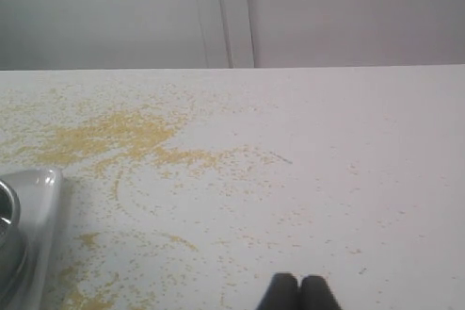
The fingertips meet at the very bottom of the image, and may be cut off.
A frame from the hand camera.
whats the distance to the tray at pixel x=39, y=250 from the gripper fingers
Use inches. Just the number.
13.8
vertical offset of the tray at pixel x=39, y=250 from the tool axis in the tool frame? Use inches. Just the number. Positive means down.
4.6
